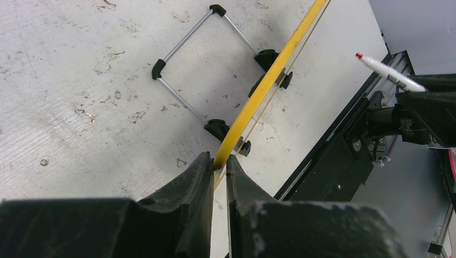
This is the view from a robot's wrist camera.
Along the approach axis only, how far from the fingertips to the marker @ (407,84)? -> 0.096 m
Which way is the marker @ (407,84) from the fingertips, left or right, and how far? -> right: 0.178 m
